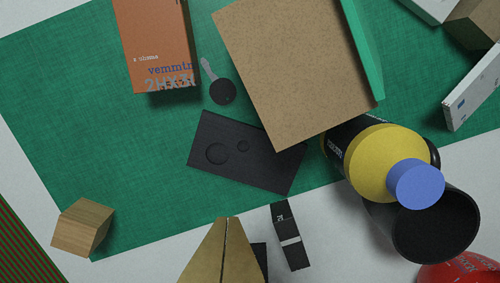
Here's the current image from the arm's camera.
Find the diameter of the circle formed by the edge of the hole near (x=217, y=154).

2.5 centimeters

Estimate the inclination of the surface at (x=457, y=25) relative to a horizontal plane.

90 deg

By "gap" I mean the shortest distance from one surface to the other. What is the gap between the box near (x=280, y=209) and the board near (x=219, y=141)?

0.6 centimeters

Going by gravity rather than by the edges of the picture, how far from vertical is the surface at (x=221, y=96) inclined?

90 deg

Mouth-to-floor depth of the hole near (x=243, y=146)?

0.6 centimeters

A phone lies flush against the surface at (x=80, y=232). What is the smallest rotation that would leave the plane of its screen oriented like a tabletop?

0 deg

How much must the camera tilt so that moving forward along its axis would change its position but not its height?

75 deg

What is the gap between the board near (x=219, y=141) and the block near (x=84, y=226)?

10.0 centimeters

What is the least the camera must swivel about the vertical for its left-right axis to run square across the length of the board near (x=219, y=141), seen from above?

69 deg

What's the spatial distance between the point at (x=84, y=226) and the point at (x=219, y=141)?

15.5 centimeters

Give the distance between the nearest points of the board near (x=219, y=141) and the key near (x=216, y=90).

0.9 centimeters

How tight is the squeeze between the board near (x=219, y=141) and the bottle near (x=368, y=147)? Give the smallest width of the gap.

1.4 centimeters

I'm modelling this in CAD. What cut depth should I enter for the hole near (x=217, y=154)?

0.6 centimeters

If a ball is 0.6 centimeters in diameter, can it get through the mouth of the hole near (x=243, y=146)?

yes

